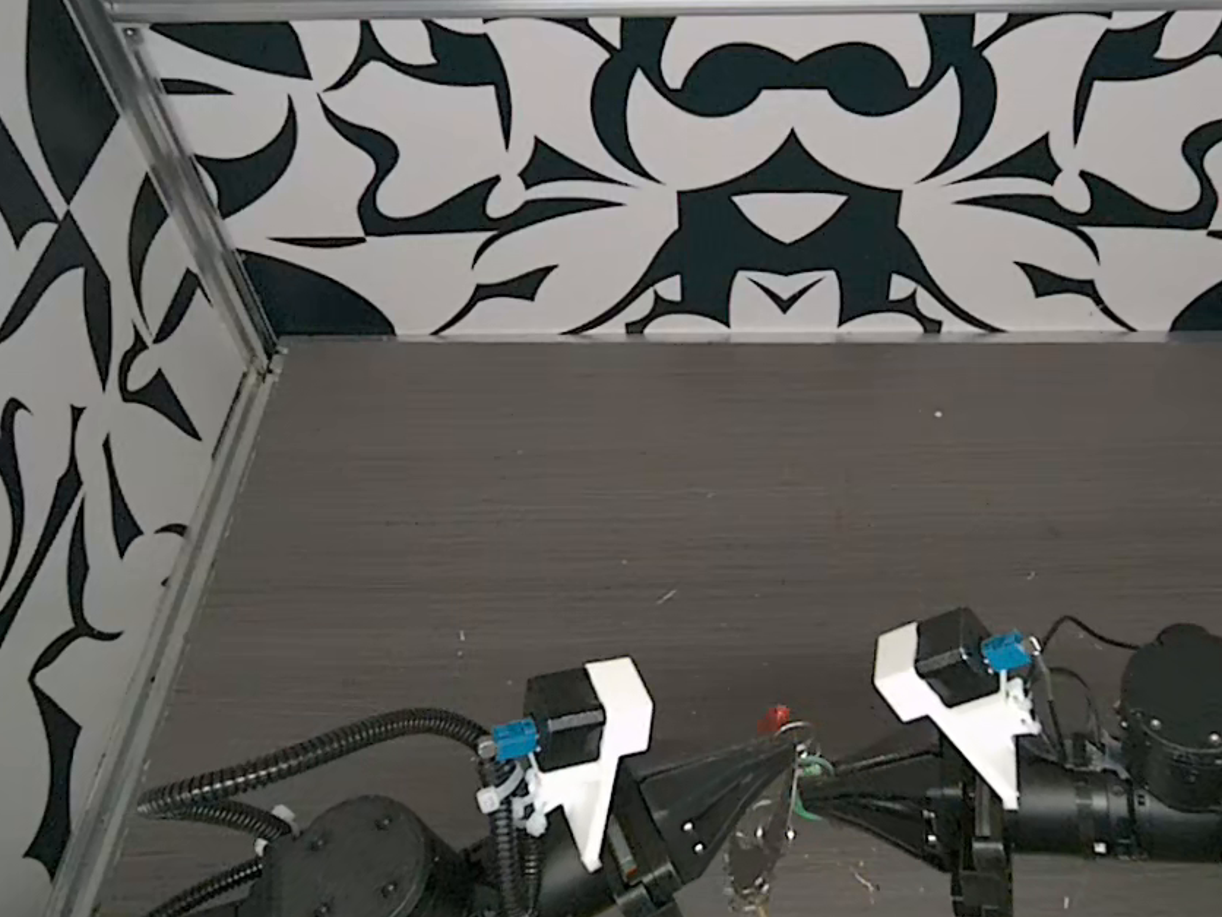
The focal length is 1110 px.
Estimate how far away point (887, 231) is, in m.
1.174
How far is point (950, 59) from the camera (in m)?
1.026
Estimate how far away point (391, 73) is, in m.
1.030
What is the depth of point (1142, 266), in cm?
119.8
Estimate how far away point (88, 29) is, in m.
0.961
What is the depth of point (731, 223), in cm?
116.9
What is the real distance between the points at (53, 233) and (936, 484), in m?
0.828
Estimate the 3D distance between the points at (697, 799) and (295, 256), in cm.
90.8
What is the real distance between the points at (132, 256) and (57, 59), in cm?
17.7
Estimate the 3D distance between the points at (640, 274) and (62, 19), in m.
0.567
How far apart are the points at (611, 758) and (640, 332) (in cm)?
85.6
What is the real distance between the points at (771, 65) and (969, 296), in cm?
36.7
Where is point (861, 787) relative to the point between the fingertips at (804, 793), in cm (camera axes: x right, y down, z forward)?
2.6, -1.0, -2.5
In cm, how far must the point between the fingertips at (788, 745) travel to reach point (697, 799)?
5.6
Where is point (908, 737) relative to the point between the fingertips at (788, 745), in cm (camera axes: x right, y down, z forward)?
5.8, -0.5, -0.4
